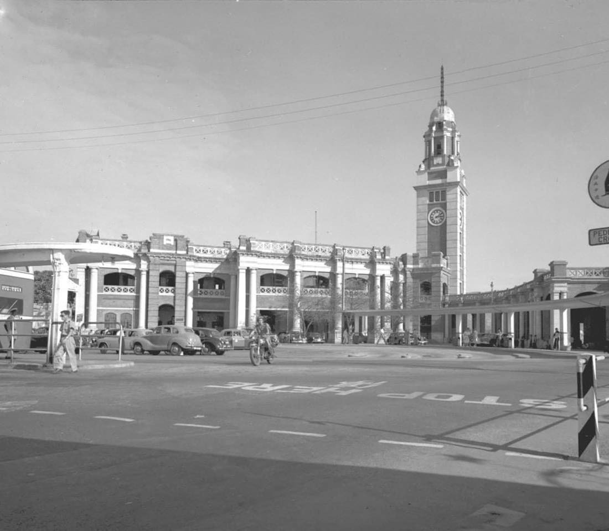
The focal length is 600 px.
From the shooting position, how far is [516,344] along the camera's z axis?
174ft

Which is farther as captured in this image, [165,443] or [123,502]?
[165,443]

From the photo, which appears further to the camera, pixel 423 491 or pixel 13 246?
pixel 13 246

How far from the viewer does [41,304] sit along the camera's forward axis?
70250 millimetres

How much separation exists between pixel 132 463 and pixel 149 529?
1.91 metres

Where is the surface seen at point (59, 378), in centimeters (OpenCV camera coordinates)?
(-611, 281, 1491)

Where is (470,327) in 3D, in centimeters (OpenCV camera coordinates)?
(2171, 808, 7825)

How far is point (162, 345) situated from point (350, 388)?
1866 centimetres

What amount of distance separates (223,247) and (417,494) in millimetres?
53222

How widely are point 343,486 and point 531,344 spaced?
43903 millimetres

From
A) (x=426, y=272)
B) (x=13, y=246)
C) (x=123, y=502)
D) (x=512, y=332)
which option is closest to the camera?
(x=123, y=502)

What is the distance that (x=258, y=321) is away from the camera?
818 inches

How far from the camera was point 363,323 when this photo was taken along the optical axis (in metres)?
62.8

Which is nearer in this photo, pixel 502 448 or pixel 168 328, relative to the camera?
pixel 502 448

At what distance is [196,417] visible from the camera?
8.98 metres

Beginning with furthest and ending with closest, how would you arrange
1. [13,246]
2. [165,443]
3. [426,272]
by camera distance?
[426,272] > [13,246] > [165,443]

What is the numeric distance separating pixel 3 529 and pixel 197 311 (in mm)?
53108

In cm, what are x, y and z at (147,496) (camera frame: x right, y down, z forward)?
(-133, 195, 505)

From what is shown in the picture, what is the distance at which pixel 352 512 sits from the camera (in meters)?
4.70

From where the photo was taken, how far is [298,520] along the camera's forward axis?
451 centimetres

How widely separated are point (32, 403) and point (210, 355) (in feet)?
64.8

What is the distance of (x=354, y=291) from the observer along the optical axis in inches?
2323

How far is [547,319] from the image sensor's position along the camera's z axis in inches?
1916
